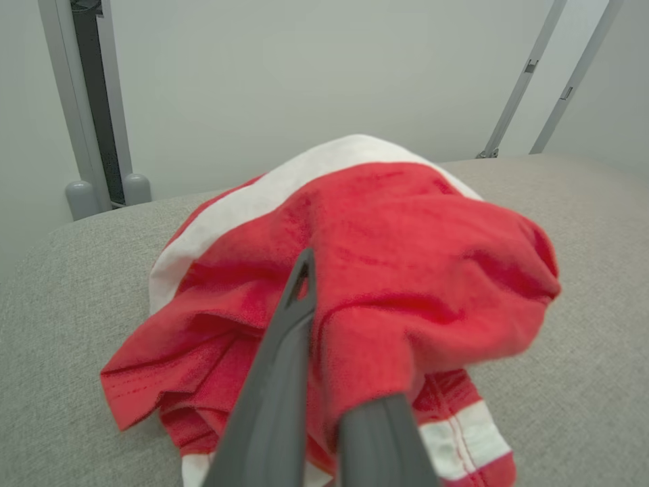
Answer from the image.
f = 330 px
Which of the grey seat at (639, 270) and point (614, 385) is at the front, depth-wise? Use a full sentence.
Answer: Between the grey seat at (639, 270) and point (614, 385), the one closer to the camera is point (614, 385).
Who's closer to the camera, point (77, 461) or point (97, 204)? Use a full sentence.
Answer: Of point (77, 461) and point (97, 204), the shallower in depth is point (77, 461).
Which is farther away in this picture, point (180, 49) or point (83, 379)? Use a full sentence.
Answer: Of point (180, 49) and point (83, 379), the more remote from the camera is point (180, 49).
Which of point (625, 422) or point (646, 280) is the shorter distance from the camera? Use a full sentence.
Answer: From the camera's viewpoint, the closer of point (625, 422) and point (646, 280) is point (625, 422).
distance the grey seat at (639, 270) and point (77, 461)
Answer in centimeters. Round it. Use a full sentence.
Answer: The estimated distance from point (77, 461) to the grey seat at (639, 270) is 45 centimeters.
Please estimate how far point (625, 422) lies from point (180, 49). Answer in centimeters. Round it. Use a full sentence.
Answer: The straight-line distance between point (625, 422) and point (180, 49) is 58 centimeters.
